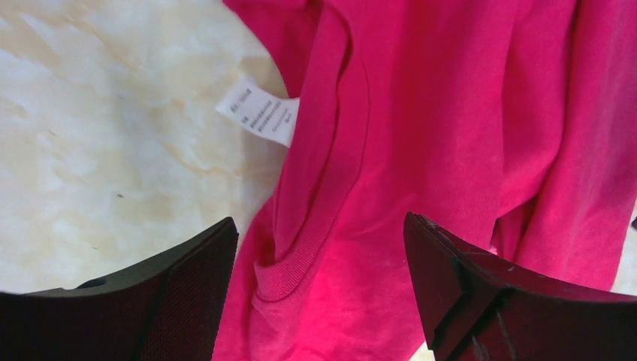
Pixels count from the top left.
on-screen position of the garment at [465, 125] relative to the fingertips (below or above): Above.
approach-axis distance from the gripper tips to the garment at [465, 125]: 0.048 meters.
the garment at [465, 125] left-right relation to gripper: Right.
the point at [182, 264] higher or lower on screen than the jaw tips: Lower.
